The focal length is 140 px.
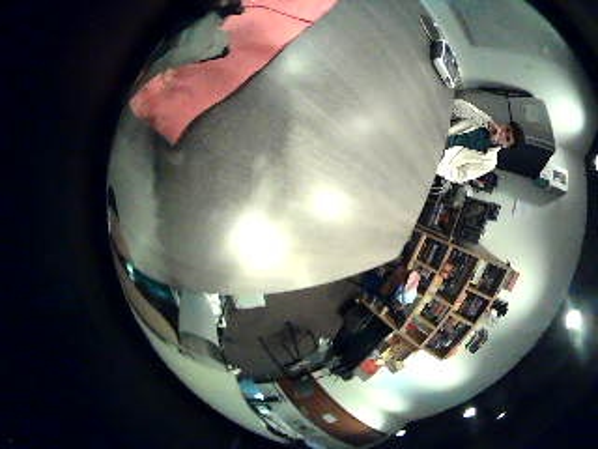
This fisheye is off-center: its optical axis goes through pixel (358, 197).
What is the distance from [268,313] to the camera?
93.8 cm

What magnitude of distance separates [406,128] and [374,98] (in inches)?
4.69

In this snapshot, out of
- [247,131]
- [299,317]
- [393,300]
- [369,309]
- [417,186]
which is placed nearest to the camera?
[247,131]

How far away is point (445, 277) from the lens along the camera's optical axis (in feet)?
4.49

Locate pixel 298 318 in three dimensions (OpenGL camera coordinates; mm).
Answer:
(-690, -1378, -1191)

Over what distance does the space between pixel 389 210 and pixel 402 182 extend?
0.260ft

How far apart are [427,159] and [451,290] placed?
2.00 metres

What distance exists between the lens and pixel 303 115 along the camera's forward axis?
15.8 cm

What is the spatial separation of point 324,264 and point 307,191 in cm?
14.9

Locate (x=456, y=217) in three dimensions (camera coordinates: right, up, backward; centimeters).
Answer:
(128.6, -26.5, -159.5)

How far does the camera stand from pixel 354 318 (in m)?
1.44

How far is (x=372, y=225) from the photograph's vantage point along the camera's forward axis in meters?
0.31

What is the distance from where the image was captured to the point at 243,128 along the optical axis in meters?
0.12

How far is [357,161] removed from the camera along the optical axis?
23.7 cm

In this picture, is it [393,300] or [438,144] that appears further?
[393,300]

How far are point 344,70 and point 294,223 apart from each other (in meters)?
0.25

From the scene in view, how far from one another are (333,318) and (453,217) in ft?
7.35

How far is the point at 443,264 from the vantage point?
4.797 ft

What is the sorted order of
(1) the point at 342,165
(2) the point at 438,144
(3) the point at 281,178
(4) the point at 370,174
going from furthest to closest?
(2) the point at 438,144
(4) the point at 370,174
(1) the point at 342,165
(3) the point at 281,178

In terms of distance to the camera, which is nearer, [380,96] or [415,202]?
[380,96]

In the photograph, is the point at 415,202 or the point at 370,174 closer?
the point at 370,174

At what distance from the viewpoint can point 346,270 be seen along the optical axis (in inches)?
11.72

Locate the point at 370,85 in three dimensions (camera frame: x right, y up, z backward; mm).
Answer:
(22, 200, -207)
